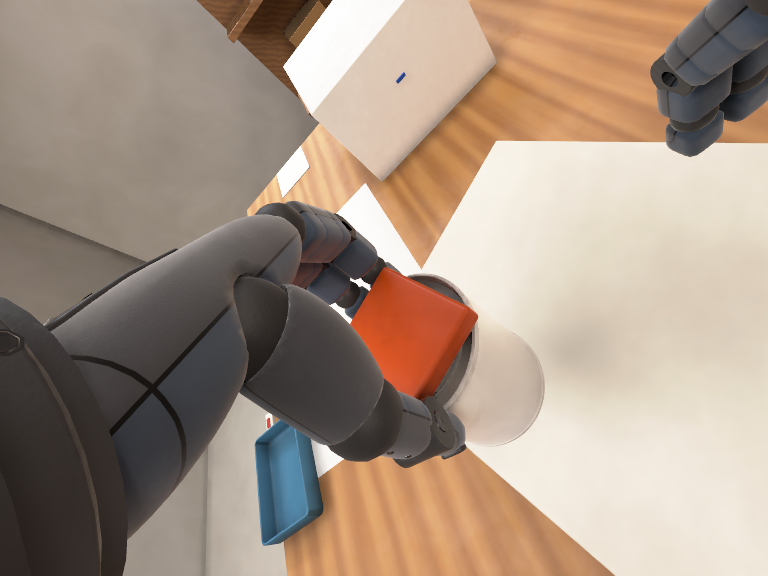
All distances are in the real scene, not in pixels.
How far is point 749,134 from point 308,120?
8.408 ft

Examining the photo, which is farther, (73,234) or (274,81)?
(73,234)

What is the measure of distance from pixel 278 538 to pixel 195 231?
276.0 cm

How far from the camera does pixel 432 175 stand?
69.7cm

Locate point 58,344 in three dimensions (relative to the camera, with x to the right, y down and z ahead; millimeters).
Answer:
(-41, 7, 43)

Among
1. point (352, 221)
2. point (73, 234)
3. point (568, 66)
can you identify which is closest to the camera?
point (568, 66)

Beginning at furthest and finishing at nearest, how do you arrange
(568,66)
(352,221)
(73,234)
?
(73,234)
(352,221)
(568,66)

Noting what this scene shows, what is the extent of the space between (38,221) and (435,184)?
309.4 cm

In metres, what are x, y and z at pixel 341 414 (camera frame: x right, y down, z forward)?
(-0.010, 0.029, 0.078)

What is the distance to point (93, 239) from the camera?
100.65 inches

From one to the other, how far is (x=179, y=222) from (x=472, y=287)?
2.96m

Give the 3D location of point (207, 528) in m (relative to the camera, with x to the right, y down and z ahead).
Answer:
(-0.987, 1.345, 1.894)

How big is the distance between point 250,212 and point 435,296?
4.261 ft

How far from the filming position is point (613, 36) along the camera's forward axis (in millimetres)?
546

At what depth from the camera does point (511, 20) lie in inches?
28.76

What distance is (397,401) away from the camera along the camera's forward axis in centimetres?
9.2

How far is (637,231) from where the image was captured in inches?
9.70

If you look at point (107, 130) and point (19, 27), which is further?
point (107, 130)

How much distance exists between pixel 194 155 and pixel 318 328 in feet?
9.34

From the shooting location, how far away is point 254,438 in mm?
1942

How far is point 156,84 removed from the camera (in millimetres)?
2079

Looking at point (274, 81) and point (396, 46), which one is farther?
point (274, 81)

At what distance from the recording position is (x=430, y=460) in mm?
465
